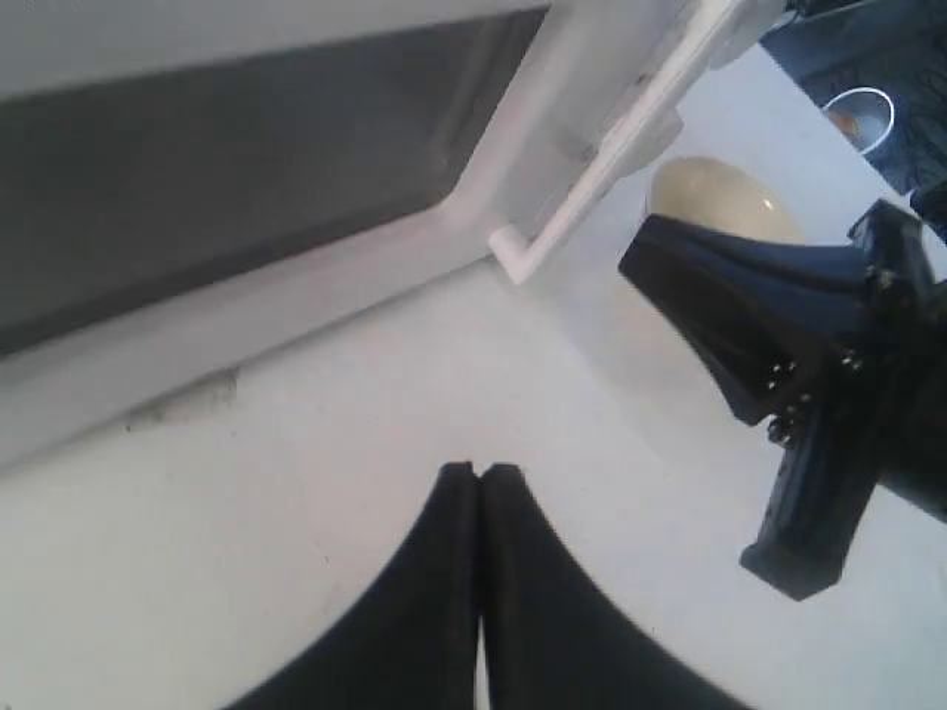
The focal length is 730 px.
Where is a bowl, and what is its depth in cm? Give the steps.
Location: (702, 191)
Edge pixels: (651, 180), (787, 210)
Size in pixels = √((787 − 651)² + (210 − 180)²) = 139 px
Actual size ≈ 10.0 cm
Distance = focal length × actual size / size in pixels = 730 × 10.0 / 139 = 52.5 cm
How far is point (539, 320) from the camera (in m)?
0.47
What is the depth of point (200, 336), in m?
0.31
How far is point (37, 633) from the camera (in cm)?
28.8
